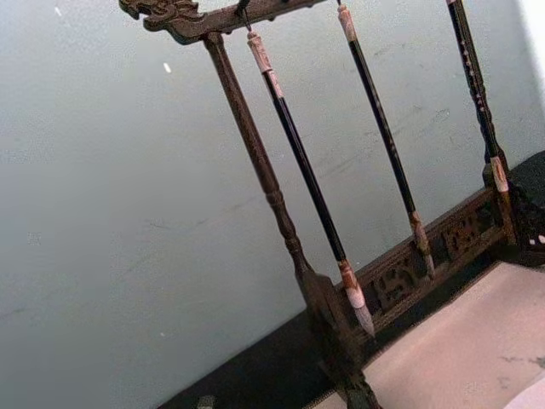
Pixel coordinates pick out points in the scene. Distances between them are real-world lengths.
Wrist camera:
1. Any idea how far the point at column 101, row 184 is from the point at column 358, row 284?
28.6 cm
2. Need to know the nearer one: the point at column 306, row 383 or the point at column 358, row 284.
the point at column 358, row 284
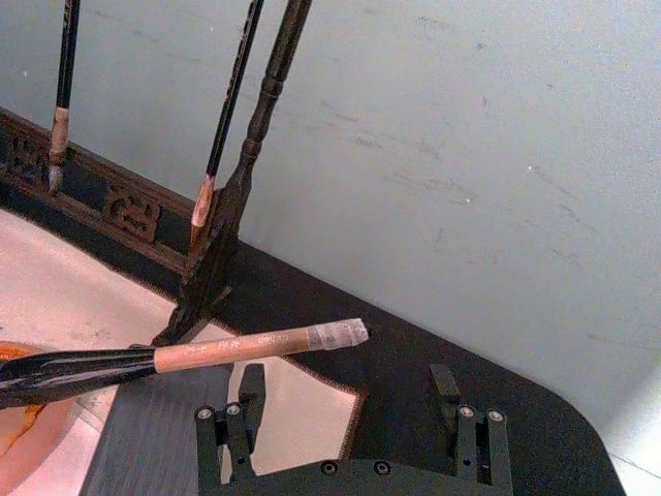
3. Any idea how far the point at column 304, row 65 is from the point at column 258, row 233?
19.5 cm
